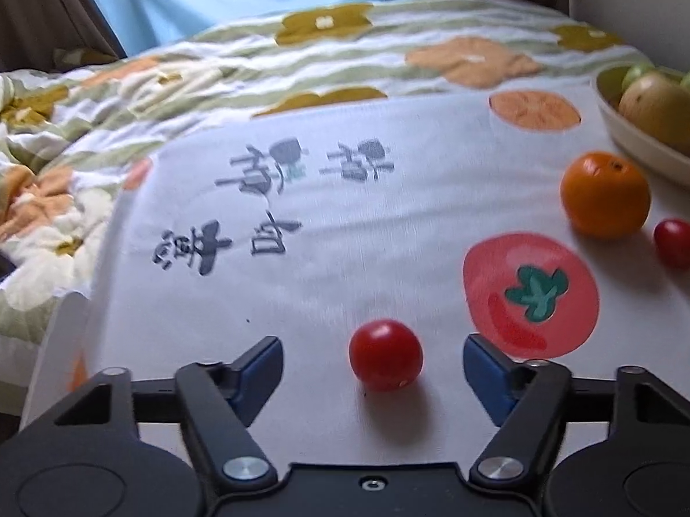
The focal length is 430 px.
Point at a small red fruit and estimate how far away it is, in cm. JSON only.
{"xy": [385, 353], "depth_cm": 18.1}
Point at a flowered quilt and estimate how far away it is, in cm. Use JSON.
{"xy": [28, 157], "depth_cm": 73.9}
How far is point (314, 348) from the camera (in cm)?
21.0
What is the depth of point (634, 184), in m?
0.22
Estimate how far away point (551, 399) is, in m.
0.09
